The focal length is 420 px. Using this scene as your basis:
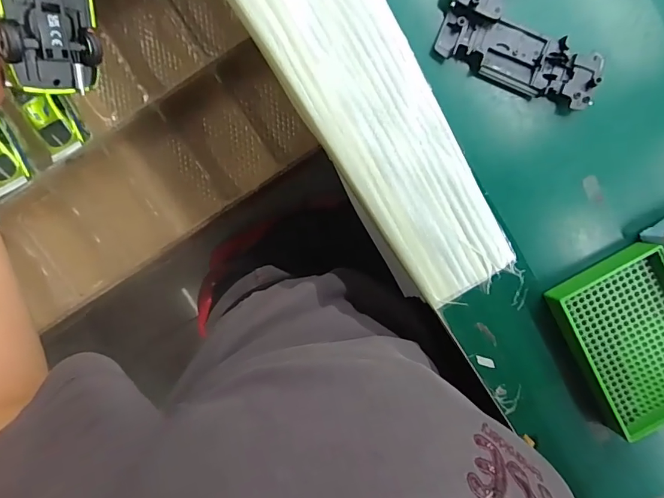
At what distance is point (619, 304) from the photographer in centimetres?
34.6

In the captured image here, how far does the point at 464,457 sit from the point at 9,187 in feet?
1.881

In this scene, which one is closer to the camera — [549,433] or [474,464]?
[474,464]

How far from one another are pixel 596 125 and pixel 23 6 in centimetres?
49.2

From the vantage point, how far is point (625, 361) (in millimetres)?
351

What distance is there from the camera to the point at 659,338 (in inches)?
13.84

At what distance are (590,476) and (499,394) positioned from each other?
0.120m

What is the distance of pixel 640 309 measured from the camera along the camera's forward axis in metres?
0.347

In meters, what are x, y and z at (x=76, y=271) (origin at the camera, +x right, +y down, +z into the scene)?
(-0.336, 0.029, 0.556)

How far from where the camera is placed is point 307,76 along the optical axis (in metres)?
0.322

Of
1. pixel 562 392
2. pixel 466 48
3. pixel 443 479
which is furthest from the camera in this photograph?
pixel 562 392

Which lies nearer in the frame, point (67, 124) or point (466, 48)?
point (466, 48)

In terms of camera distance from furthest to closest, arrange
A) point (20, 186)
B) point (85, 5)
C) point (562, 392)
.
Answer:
1. point (20, 186)
2. point (562, 392)
3. point (85, 5)

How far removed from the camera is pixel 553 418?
1.220 ft

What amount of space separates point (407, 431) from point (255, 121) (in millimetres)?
453

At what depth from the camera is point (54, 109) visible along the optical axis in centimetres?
50.3

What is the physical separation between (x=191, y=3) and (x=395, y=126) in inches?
14.83

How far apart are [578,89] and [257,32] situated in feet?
0.818

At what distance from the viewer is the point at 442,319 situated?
0.354 m

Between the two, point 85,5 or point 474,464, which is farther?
point 85,5

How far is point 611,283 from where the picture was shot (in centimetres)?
34.3

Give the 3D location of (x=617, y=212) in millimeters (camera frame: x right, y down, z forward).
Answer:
(306, -39, 458)

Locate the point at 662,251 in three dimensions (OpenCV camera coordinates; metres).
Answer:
(0.256, 0.002, 0.331)
